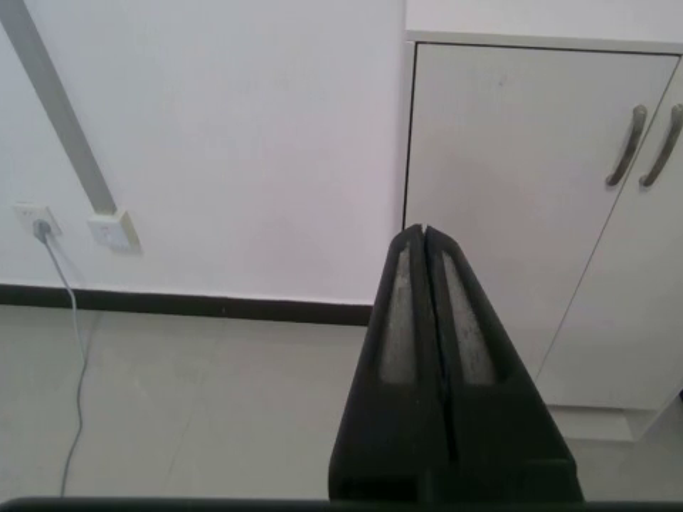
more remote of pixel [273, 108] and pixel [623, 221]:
pixel [273, 108]
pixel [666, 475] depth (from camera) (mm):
841
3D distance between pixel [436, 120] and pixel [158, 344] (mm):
879
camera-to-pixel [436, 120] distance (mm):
457
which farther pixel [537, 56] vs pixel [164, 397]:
pixel [164, 397]
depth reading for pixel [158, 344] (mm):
1095
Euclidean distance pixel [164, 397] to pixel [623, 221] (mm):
914
